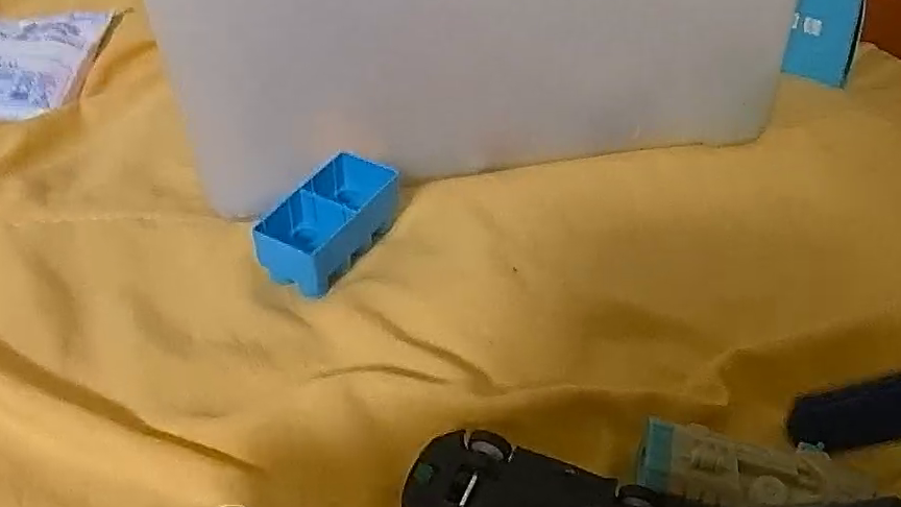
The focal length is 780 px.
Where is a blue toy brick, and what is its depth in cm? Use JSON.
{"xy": [326, 222], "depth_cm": 24.7}
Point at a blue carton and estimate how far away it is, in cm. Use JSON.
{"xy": [823, 25], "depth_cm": 32.4}
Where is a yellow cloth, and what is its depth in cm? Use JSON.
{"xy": [14, 359], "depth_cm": 21.9}
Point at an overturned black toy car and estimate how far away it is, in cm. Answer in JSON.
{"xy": [505, 504], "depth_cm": 17.1}
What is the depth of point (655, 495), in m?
0.167
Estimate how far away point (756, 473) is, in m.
0.167
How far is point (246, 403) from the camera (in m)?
0.209
